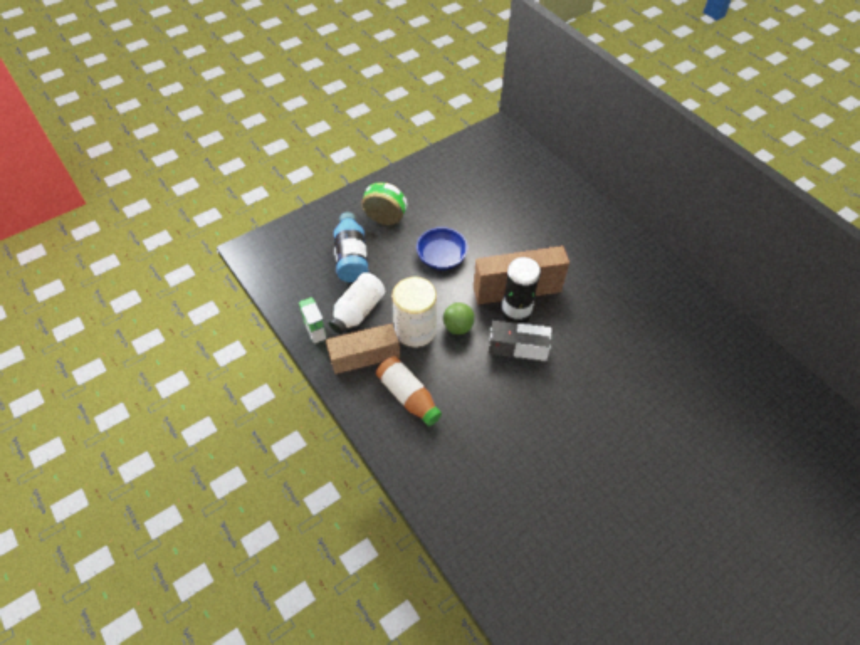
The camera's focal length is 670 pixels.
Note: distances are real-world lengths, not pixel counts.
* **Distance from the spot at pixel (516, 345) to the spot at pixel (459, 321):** 4 in
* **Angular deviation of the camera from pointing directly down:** 34°
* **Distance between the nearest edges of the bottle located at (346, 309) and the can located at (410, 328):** 2 in
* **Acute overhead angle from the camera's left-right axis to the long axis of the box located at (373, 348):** 17°
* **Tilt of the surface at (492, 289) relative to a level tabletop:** 90°
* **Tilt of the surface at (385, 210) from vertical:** 0°
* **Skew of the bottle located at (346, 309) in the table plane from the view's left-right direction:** 57°
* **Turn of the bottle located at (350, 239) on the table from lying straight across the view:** 82°
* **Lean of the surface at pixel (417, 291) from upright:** 90°
